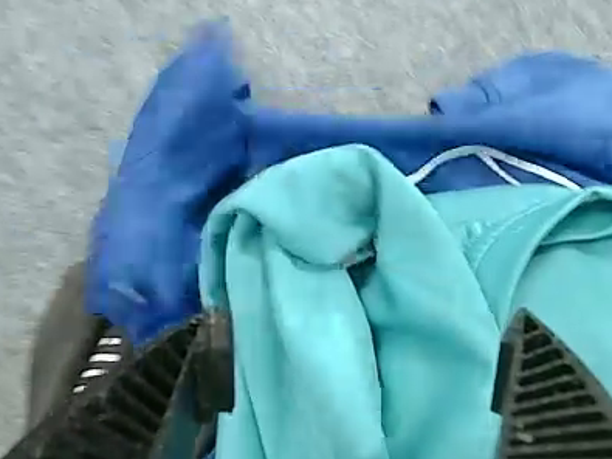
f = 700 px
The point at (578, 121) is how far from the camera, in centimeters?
28.5
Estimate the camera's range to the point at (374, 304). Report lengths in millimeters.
234
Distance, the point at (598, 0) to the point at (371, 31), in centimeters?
12.2
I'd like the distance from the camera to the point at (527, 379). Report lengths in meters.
0.110
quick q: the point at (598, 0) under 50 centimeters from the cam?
Yes
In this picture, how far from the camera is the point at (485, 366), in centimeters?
21.3
